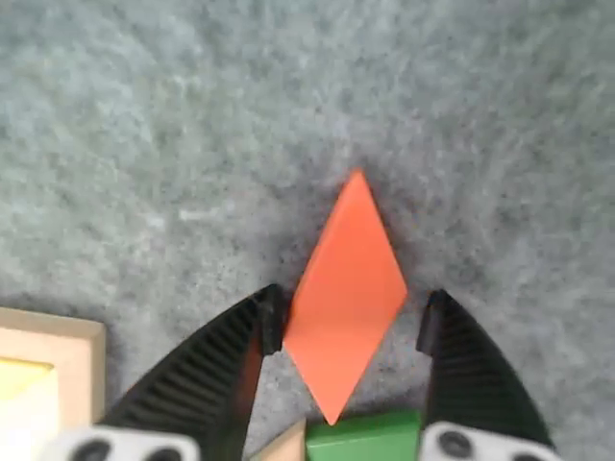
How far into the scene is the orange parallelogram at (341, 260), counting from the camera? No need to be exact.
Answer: I'd say 11 cm.
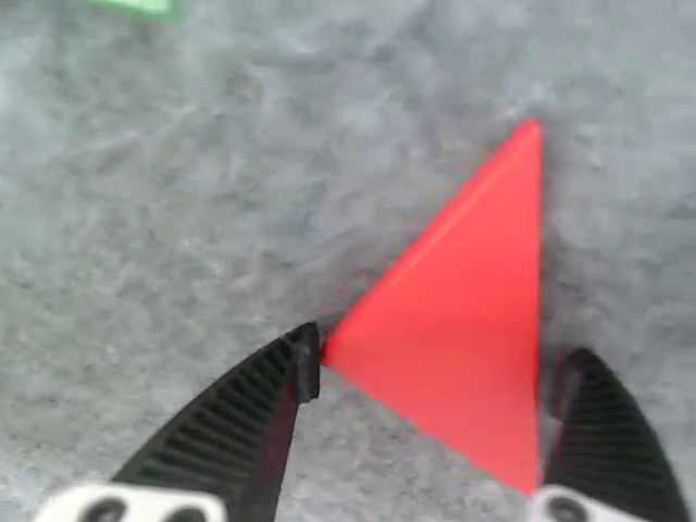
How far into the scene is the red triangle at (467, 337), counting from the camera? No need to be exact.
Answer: I'd say 12 cm.
